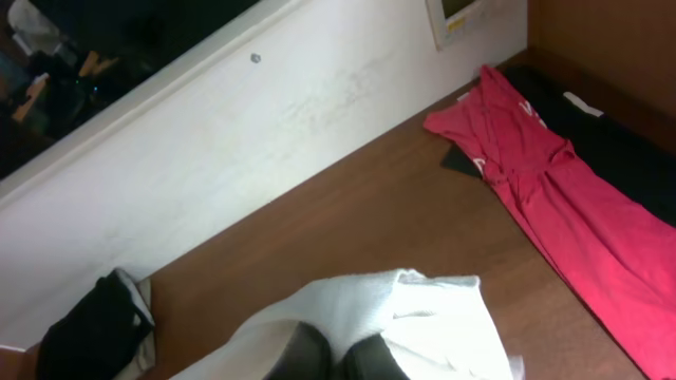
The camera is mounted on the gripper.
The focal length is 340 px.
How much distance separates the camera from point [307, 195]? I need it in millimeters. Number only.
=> 853
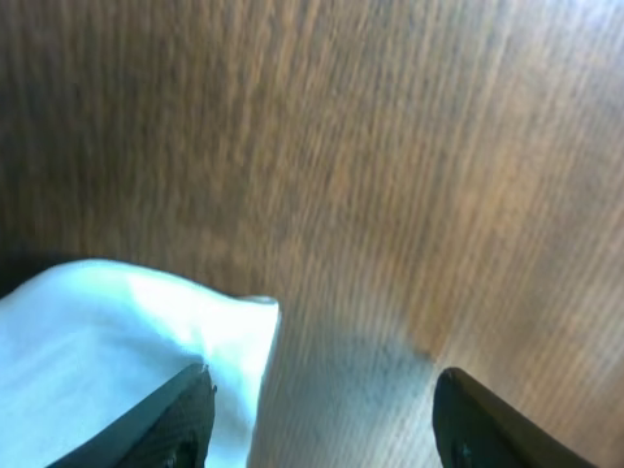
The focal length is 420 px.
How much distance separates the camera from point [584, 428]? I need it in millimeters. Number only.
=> 112
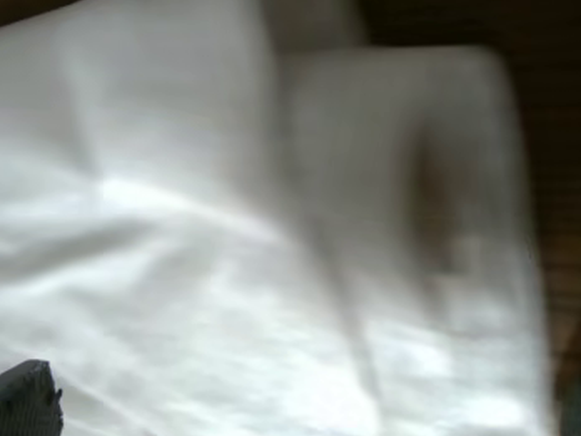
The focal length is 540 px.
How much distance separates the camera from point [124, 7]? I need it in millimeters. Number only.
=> 110
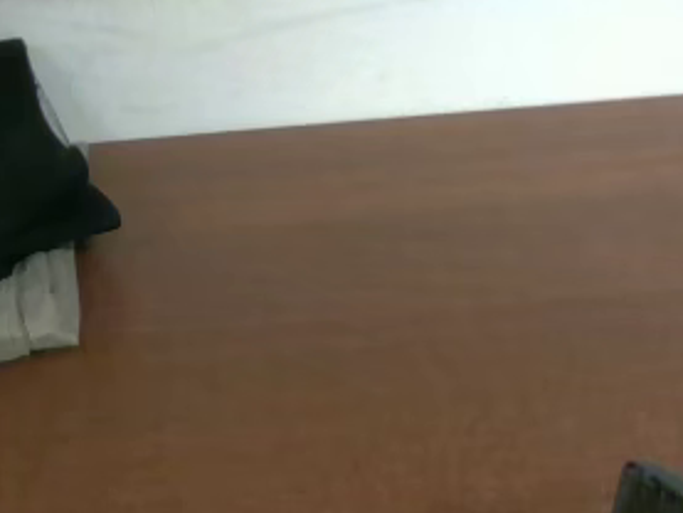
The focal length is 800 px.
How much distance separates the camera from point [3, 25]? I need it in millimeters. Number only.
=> 551
